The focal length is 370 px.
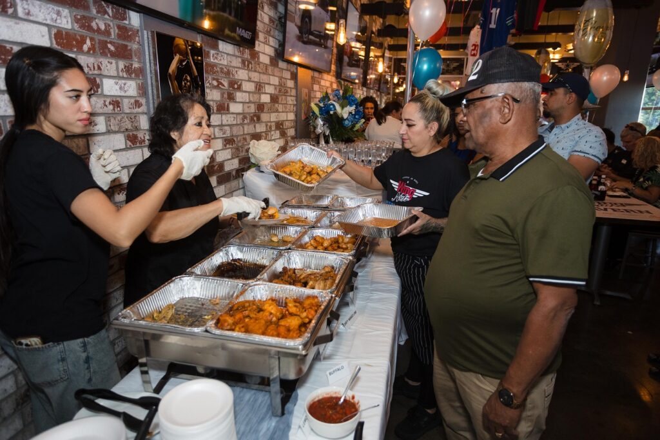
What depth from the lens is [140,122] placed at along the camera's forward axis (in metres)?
2.14

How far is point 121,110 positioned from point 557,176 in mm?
2064

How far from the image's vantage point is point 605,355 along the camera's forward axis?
335 centimetres

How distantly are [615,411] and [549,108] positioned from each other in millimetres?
2324

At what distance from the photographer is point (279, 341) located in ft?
3.63

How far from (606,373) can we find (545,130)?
6.98 ft

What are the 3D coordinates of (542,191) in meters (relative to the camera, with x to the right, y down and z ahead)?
(0.66, -0.09, 1.16)

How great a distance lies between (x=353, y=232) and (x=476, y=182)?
736 millimetres

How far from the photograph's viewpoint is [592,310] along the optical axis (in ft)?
13.7

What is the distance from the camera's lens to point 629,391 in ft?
9.48

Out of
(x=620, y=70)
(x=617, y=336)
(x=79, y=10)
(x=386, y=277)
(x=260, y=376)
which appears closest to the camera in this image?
(x=260, y=376)

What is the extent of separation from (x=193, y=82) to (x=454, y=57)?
15162 mm

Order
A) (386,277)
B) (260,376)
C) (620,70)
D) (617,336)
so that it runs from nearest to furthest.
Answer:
(260,376)
(386,277)
(617,336)
(620,70)

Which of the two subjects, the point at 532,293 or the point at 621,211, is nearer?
the point at 532,293

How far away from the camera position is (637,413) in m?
2.66

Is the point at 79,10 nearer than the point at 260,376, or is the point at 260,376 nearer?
the point at 260,376

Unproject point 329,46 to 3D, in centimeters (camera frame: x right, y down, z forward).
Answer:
(0, -240, 514)

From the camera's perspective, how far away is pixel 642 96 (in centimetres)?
1003

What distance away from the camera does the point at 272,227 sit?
2410 millimetres

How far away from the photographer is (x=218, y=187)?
3027mm

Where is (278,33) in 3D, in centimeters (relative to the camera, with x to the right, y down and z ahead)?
(-54, -193, 384)

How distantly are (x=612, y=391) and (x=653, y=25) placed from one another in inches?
435

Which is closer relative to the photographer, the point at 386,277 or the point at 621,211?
the point at 386,277
